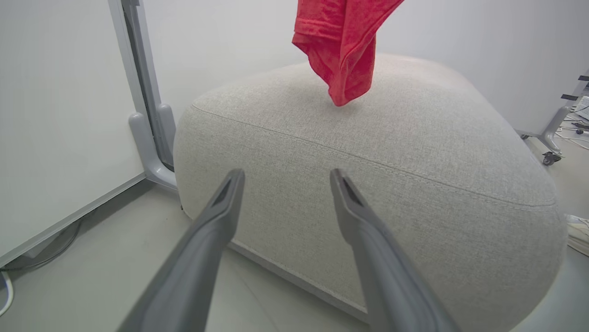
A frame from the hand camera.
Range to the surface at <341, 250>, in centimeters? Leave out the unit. 28.3
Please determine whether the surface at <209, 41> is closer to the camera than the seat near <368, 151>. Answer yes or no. No
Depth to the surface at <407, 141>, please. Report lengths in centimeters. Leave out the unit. 25.9
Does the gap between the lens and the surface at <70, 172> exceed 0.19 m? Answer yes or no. Yes
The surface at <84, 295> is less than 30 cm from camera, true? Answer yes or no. No
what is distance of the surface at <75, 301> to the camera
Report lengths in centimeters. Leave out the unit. 39.3
